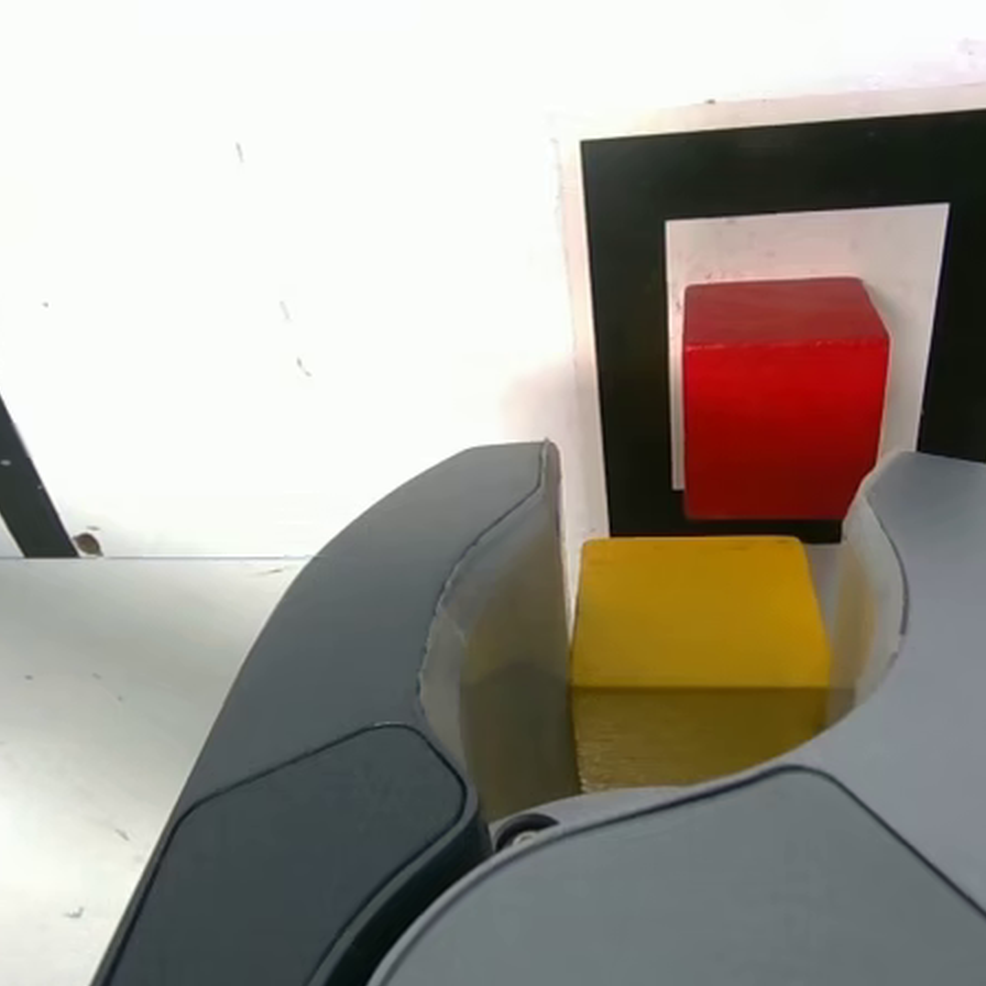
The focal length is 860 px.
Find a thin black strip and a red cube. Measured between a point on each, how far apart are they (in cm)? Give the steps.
Thin black strip: at (34, 533), depth ≈ 26.9 cm
Red cube: at (782, 357), depth ≈ 16.8 cm
Gap in the image plane ≈ 21.2 cm
Depth gap = 26.9 − 16.8 = 10.1 cm
Distance = √(gap in the image plane² + depth gap²) = √(21.2² + 10.1²) = 23.5 cm
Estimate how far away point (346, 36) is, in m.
0.18
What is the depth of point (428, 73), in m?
0.18
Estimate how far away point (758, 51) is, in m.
0.17
